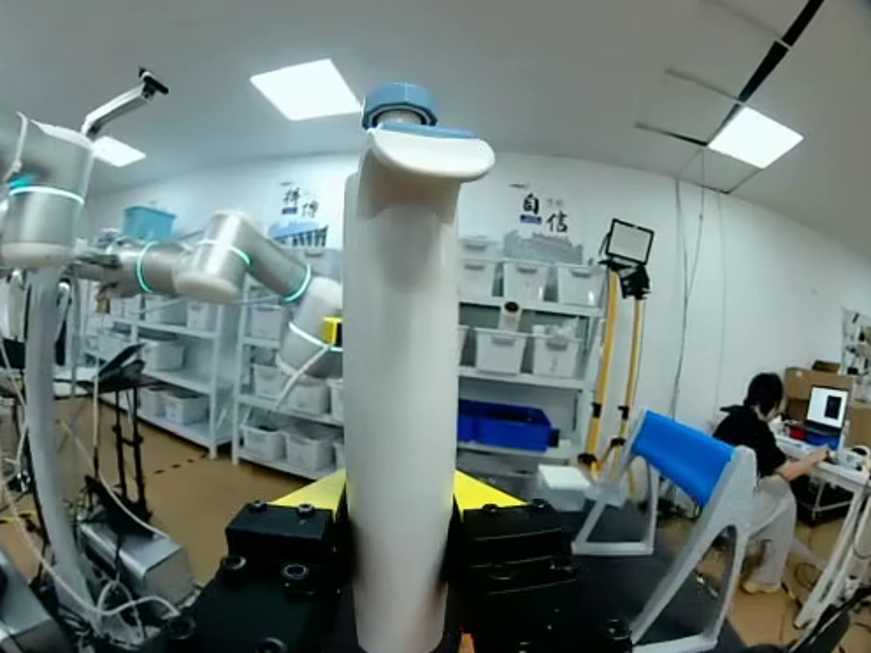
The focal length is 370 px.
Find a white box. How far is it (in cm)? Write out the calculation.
Position in the image: (501, 348)
Edge pixels: (476, 348), (521, 354)
Size in pixels = √((521 − 476)² + (354 − 348)²) = 45 px
Physical size ≈ 25.3 cm
Depth = focal length × physical size / size in pixels = 370 × 25.3 / 45 = 208.0 cm
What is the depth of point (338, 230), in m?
2.88
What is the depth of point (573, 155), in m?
2.40
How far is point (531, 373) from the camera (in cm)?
204.0
